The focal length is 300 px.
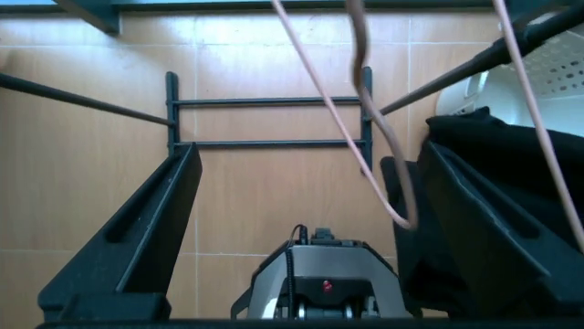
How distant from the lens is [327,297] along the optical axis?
37.39 inches

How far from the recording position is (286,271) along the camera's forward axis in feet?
2.950

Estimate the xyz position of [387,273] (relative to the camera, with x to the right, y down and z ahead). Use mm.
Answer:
(303, 340, 940)

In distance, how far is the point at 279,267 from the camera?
894 millimetres

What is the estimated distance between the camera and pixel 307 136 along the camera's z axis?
1.124 m

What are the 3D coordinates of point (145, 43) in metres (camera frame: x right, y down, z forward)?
(-0.549, -0.462, 1.106)

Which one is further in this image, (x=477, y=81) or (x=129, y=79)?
(x=129, y=79)

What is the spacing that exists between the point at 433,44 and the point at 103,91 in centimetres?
126.6

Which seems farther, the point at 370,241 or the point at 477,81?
the point at 370,241

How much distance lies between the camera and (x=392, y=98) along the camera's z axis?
1.118m

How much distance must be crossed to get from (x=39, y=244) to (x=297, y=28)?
1.312m

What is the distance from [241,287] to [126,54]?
99.2 centimetres

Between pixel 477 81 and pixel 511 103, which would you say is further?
pixel 511 103

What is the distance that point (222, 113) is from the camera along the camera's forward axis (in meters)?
1.120

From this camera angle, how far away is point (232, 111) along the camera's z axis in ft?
3.672

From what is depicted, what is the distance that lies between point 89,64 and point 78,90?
110mm

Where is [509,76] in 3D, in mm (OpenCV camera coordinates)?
(786, -325, 1064)

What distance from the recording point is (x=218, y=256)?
115.4 cm

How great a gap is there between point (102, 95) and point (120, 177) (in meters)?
0.321

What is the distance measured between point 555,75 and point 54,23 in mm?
1778

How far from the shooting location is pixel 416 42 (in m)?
1.115
